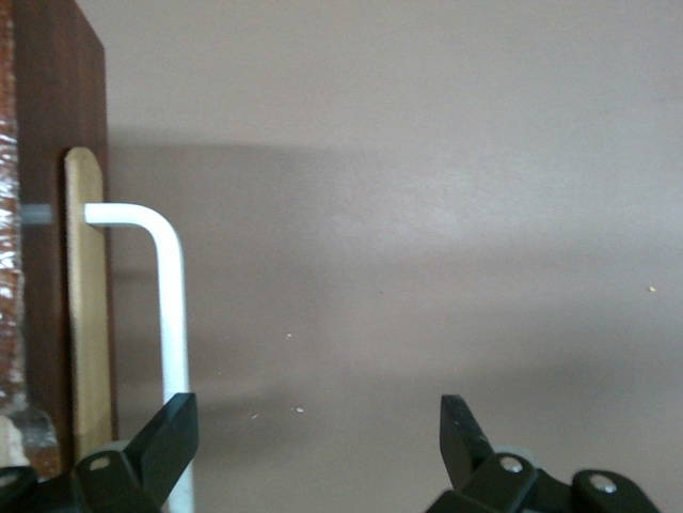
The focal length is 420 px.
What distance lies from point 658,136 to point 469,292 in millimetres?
226

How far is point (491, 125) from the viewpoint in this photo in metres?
0.335

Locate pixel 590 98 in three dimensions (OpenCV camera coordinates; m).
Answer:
(0.211, -0.139, 0.352)

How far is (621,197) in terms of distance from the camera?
354 mm

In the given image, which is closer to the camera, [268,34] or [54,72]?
[54,72]

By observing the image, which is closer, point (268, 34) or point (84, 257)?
point (84, 257)

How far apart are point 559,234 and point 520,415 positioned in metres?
0.152

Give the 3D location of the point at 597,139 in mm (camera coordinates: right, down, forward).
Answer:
(216, -104, 352)

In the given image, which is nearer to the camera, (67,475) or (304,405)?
(67,475)

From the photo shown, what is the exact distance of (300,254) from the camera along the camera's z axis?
12.07 inches

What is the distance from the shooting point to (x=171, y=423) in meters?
0.129

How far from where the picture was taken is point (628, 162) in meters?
0.356

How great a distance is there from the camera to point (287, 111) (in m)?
0.308

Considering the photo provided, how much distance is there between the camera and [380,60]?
321 mm

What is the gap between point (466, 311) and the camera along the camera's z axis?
327 millimetres

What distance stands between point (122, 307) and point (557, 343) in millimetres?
336

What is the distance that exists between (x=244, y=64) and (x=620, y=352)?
38.3 centimetres
